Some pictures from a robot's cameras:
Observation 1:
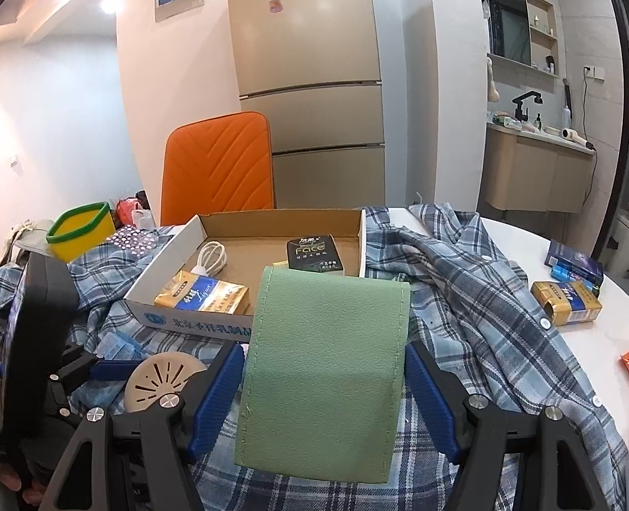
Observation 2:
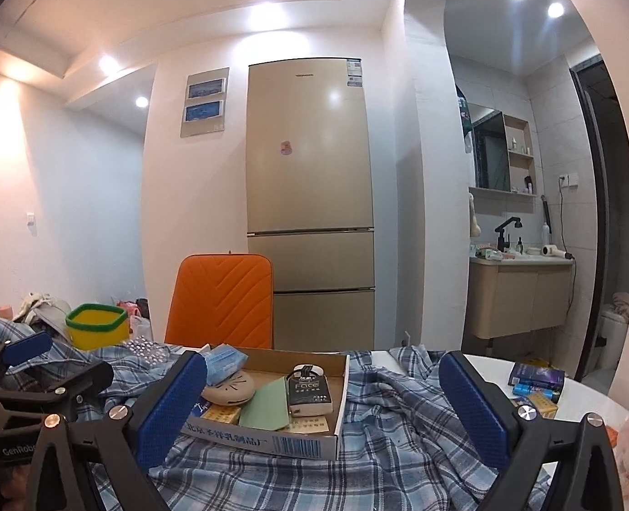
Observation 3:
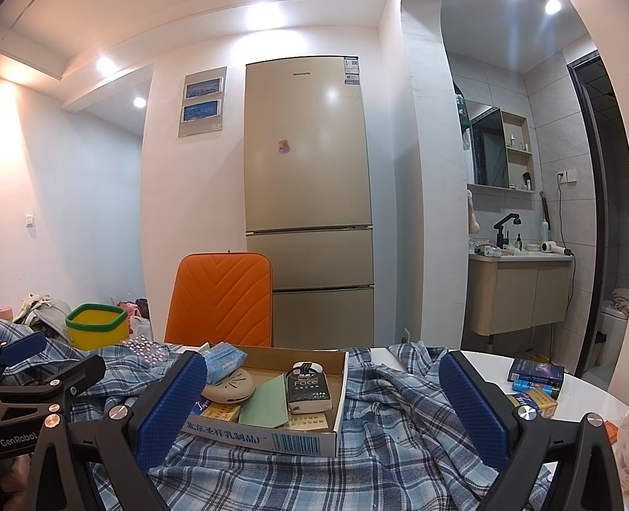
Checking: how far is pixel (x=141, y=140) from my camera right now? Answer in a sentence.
From the viewpoint of this photo, pixel (x=141, y=140) is 298 centimeters away.
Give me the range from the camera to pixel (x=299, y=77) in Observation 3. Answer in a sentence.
Pixel (x=299, y=77) in Observation 3 is at a depth of 106 centimeters.
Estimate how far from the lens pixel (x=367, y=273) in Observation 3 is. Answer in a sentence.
The estimated depth of pixel (x=367, y=273) in Observation 3 from the camera is 114 centimeters.
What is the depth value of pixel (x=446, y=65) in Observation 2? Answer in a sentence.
The range from the camera to pixel (x=446, y=65) in Observation 2 is 110 centimeters.
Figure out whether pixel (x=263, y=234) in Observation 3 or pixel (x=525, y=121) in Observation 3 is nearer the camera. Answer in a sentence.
For pixel (x=525, y=121) in Observation 3 versus pixel (x=263, y=234) in Observation 3, closer to the camera is pixel (x=263, y=234) in Observation 3.
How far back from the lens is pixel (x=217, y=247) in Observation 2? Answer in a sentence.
The camera is separated from pixel (x=217, y=247) in Observation 2 by 166 centimeters.
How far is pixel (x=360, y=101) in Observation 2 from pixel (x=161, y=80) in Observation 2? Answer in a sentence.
Taking depth into account, pixel (x=360, y=101) in Observation 2 and pixel (x=161, y=80) in Observation 2 are 158 centimeters apart.
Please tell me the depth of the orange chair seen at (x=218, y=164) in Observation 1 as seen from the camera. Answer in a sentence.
The distance between the lens and the orange chair seen at (x=218, y=164) in Observation 1 is 63 centimeters.
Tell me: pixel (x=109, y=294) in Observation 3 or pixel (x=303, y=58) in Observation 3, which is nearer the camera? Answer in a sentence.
Looking at pixel (x=109, y=294) in Observation 3 and pixel (x=303, y=58) in Observation 3, what sits nearer the lens is pixel (x=303, y=58) in Observation 3.
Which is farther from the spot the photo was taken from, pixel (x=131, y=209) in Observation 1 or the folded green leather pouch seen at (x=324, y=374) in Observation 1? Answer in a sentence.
Of pixel (x=131, y=209) in Observation 1 and the folded green leather pouch seen at (x=324, y=374) in Observation 1, the more remote from the camera is pixel (x=131, y=209) in Observation 1.
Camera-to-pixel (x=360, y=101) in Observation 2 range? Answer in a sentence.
From the lens, pixel (x=360, y=101) in Observation 2 is about 107 centimeters away.
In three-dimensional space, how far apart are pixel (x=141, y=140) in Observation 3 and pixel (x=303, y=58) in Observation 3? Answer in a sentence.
The straight-line distance between pixel (x=141, y=140) in Observation 3 and pixel (x=303, y=58) in Observation 3 is 304 centimeters.
